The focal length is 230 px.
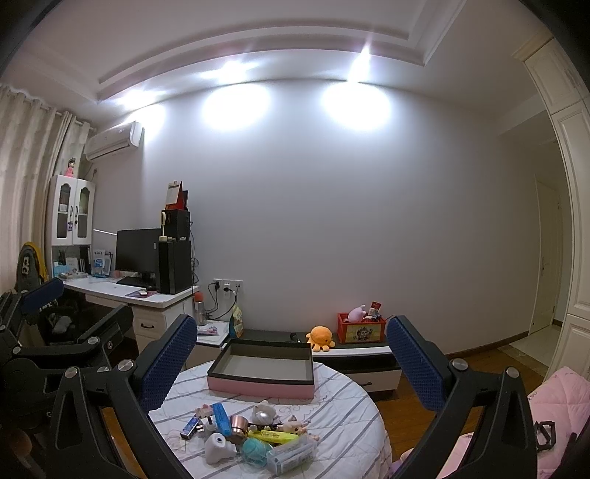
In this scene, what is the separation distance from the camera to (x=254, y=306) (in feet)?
5.506

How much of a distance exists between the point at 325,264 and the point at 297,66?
5.421ft

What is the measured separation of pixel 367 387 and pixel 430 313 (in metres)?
0.855

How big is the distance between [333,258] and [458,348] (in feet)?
5.203

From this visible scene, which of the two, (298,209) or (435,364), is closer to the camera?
(435,364)

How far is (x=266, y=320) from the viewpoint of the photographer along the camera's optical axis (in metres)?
1.679

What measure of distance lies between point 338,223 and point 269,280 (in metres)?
0.651

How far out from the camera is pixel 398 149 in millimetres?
1570

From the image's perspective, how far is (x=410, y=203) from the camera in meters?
1.586

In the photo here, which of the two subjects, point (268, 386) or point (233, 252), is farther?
point (233, 252)

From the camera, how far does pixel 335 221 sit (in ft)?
5.318

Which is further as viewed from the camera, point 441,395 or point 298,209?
point 298,209

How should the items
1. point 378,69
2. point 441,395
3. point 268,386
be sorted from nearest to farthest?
1. point 441,395
2. point 268,386
3. point 378,69

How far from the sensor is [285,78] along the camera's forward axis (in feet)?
5.195

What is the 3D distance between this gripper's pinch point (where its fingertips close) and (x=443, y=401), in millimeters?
94

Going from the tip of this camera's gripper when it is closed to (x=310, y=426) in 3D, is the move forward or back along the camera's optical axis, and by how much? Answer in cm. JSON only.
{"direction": "forward", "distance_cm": 25.1}

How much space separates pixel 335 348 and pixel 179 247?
49.20 inches

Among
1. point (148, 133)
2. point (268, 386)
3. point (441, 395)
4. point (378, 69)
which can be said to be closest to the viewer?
point (441, 395)

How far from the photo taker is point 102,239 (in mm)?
1761

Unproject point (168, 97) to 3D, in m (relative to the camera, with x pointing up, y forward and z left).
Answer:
(1.561, 1.649, 1.228)

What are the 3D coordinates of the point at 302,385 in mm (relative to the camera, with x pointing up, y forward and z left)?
(-325, 487, -30)

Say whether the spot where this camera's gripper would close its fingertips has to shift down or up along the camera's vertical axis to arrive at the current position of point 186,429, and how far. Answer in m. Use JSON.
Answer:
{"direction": "down", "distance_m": 0.322}

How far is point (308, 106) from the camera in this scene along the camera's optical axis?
1.592 m

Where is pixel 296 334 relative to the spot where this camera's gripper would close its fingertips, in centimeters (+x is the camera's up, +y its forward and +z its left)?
(-56.0, 146.9, -4.3)

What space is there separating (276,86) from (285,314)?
1.920m

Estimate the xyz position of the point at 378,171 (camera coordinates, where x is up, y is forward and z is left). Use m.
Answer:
(0.628, 1.589, -0.682)

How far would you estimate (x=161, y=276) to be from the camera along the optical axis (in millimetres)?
1357
